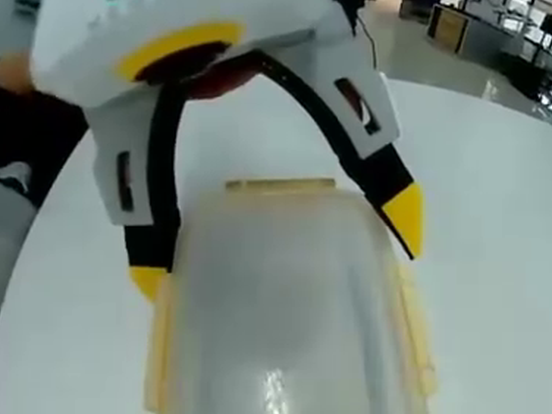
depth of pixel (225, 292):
122 mm
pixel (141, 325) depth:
190 mm
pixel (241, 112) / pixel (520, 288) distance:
369 mm
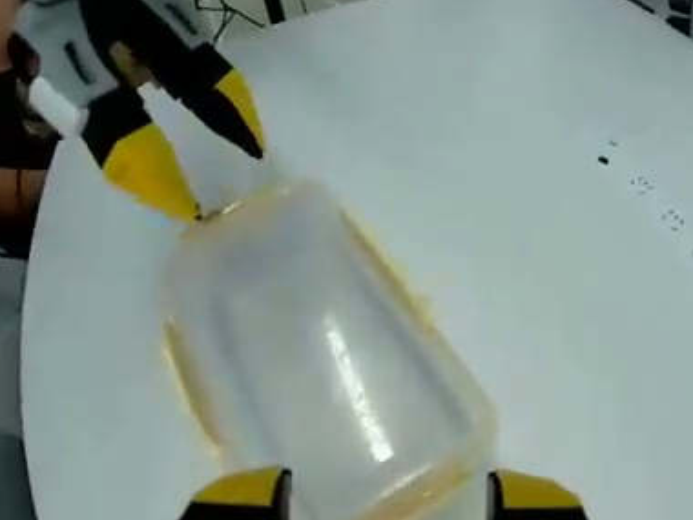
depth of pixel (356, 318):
240 mm
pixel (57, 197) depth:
397 mm
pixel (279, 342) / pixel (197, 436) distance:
84 mm
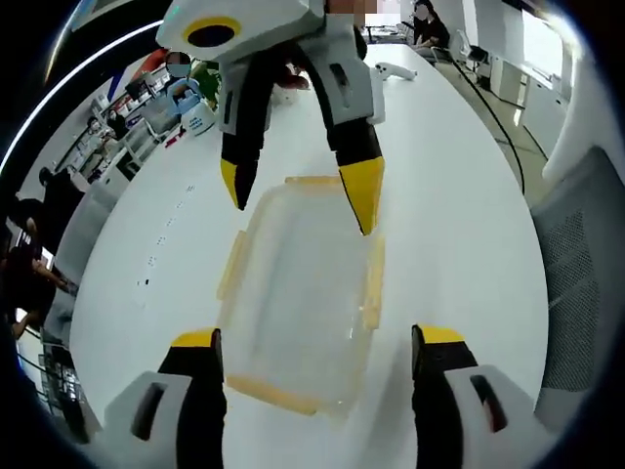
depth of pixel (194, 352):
71 mm
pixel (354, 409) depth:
131 mm
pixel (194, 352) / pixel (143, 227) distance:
457 mm
